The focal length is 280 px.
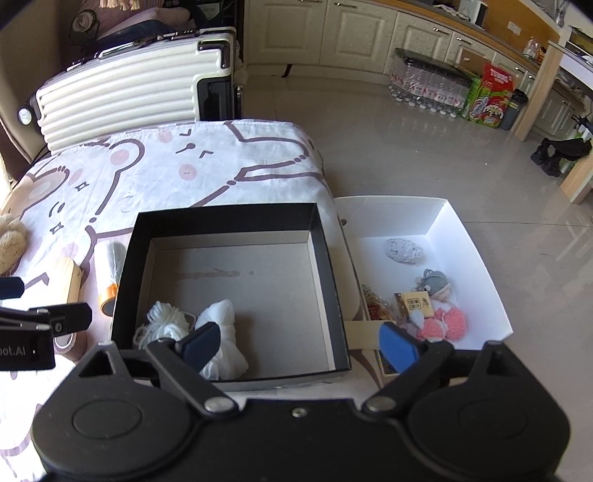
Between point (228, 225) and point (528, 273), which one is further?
point (528, 273)

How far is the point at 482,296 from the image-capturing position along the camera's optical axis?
1.410 ft

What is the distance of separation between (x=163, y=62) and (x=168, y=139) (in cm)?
16.0

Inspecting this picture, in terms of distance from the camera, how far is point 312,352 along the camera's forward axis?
0.27 metres

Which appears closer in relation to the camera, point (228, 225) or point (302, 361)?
point (302, 361)

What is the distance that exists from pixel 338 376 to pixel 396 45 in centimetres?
151.7

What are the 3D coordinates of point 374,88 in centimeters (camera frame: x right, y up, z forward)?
(37.4, 87.2, 120.0)

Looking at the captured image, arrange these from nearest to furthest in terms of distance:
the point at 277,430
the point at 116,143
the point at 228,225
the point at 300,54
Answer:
the point at 277,430 < the point at 228,225 < the point at 116,143 < the point at 300,54

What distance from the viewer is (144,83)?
0.40 meters

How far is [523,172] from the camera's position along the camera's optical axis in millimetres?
969

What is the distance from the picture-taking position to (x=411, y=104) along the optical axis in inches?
43.90

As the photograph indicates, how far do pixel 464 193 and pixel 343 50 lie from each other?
0.93 m

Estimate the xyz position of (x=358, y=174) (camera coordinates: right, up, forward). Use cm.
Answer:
(15.8, 23.0, 73.7)

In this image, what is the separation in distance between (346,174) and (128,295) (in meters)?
0.64

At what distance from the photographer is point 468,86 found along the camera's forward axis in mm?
991

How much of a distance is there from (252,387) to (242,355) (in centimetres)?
3.4

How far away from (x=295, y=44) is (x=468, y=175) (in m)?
0.98

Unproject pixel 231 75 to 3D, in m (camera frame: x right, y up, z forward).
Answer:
(-0.141, 0.358, 0.445)

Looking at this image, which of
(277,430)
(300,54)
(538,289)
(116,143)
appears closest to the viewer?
(277,430)

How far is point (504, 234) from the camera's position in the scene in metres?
0.68

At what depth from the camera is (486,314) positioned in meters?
0.42

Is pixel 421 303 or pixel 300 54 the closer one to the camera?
pixel 421 303

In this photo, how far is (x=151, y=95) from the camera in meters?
0.42
